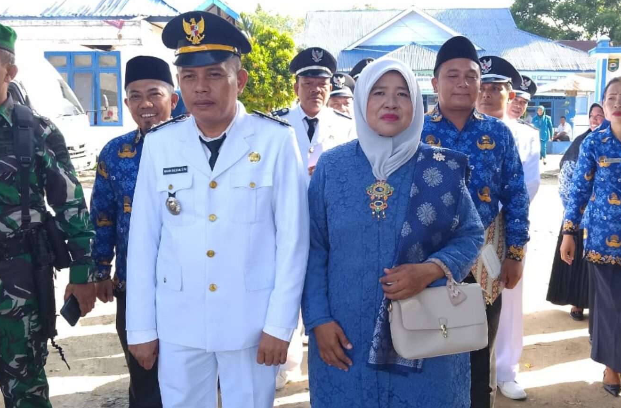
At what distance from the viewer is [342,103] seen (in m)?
6.37

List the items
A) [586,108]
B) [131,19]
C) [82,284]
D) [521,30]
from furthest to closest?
[521,30], [586,108], [131,19], [82,284]

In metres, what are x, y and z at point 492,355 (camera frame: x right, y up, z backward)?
(0.95, -0.79, -3.23)

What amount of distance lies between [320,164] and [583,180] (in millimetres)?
2426

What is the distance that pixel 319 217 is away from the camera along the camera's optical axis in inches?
92.7

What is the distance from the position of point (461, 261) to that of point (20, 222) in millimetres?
1891

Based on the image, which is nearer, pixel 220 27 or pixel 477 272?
pixel 220 27

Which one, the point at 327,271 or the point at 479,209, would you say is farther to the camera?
the point at 479,209

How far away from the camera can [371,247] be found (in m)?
2.23

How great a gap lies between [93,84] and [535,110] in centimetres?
1813

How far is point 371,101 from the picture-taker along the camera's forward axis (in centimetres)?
226

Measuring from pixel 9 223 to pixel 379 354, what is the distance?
1700 mm

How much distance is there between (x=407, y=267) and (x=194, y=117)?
109cm

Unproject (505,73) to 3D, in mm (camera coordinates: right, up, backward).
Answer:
(1315, 879, -4193)

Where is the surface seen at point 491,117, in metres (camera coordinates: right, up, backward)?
(0.94, 0.45, -3.23)

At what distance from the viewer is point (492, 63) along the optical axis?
4.19 metres

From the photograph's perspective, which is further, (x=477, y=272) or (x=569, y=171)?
(x=569, y=171)

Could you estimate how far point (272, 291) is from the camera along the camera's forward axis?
2.41 m

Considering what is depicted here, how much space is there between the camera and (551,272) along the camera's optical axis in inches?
234

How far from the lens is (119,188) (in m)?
3.26

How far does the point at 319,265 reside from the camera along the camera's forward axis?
235 cm

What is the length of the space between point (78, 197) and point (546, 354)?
358 cm

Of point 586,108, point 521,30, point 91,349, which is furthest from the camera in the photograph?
point 521,30
